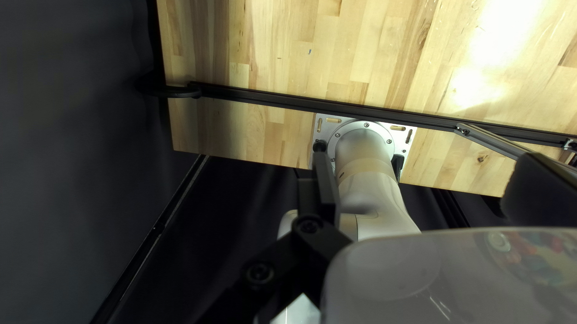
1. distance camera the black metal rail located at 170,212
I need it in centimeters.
82.4 cm
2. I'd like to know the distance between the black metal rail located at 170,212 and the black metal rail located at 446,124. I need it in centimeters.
66.8 cm
